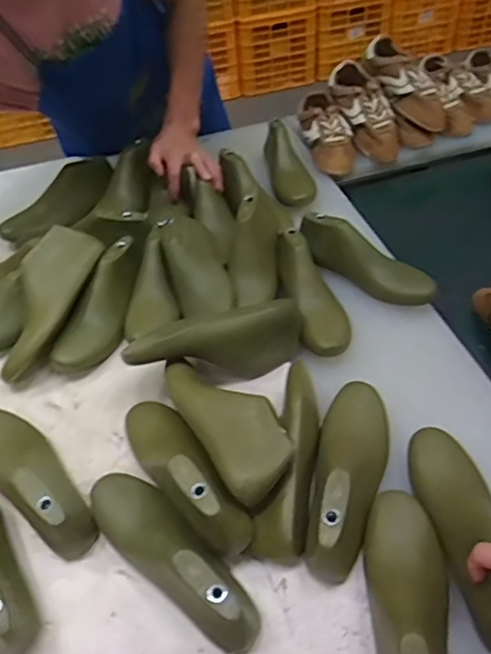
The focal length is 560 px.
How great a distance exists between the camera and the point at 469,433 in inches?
27.10

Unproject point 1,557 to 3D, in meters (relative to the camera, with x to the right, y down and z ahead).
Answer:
(-0.242, 0.229, 0.547)

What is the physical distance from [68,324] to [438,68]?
3.183 ft

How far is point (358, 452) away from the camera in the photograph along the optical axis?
23.67 inches

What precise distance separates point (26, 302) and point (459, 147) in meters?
0.893

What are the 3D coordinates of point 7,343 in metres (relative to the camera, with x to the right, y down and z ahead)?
(-0.329, 0.023, 0.778)

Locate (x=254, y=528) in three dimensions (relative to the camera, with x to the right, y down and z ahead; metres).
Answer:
(0.009, 0.206, 0.567)

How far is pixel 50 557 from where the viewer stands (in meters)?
0.596

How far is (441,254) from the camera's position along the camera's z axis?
1.037 metres

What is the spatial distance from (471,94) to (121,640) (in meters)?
1.208

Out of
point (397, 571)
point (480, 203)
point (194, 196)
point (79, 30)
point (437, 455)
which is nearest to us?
point (397, 571)

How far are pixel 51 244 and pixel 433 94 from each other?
31.94 inches

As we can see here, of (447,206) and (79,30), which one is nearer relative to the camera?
(79,30)

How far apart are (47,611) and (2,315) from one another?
0.395 metres

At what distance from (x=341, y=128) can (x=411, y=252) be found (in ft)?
0.909

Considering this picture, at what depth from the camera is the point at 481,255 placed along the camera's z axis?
1002 millimetres

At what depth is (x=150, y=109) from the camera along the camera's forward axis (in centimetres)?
101.1

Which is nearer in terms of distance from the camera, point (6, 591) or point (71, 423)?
point (6, 591)

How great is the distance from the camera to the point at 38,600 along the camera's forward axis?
0.563 meters

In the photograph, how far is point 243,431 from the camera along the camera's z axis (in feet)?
1.939

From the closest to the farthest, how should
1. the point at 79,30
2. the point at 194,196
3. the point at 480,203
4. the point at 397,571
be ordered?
1. the point at 397,571
2. the point at 79,30
3. the point at 194,196
4. the point at 480,203

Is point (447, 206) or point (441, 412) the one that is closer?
point (441, 412)

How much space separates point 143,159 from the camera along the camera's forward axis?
972 mm
